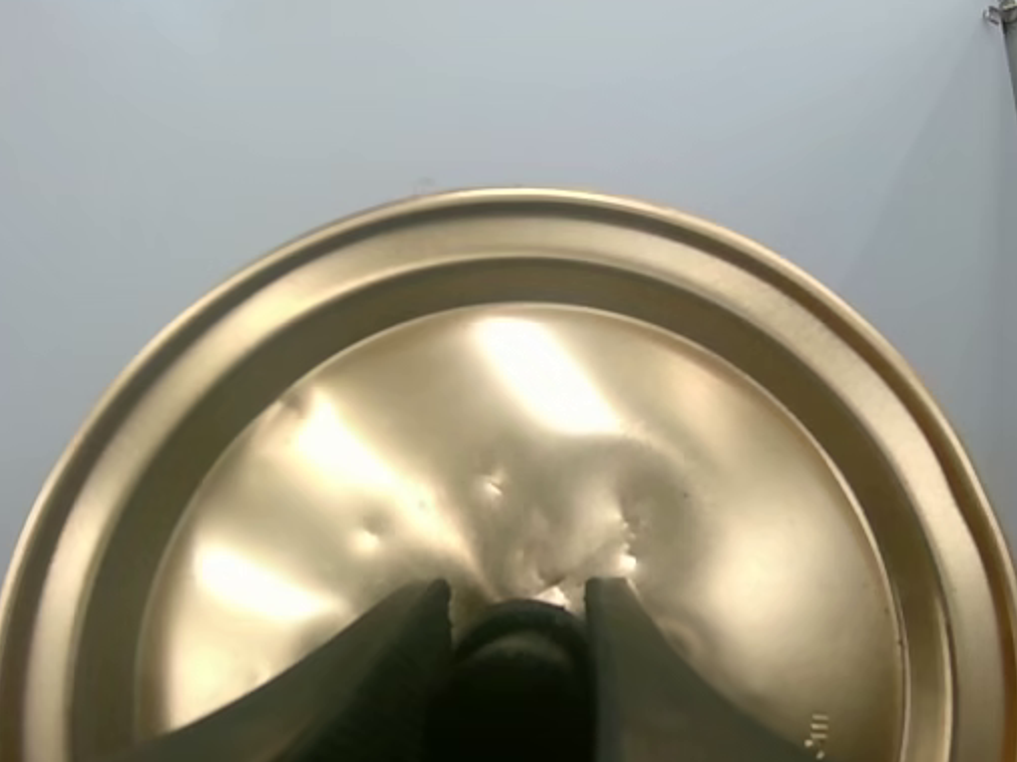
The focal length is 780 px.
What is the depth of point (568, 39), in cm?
48.0
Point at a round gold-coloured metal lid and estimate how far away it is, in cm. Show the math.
Pixel: (749, 442)
Edge pixels: (57, 468), (1009, 565)
Span in pixels = sqrt((1009 - 57)^2 + (565 - 468)^2) = 957 px
Real span ≈ 16.2 cm
Depth = focal length * real span / span in pixels = 780 * 16.2 / 957 = 13.2 cm
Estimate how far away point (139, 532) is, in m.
0.133
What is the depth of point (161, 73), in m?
0.391
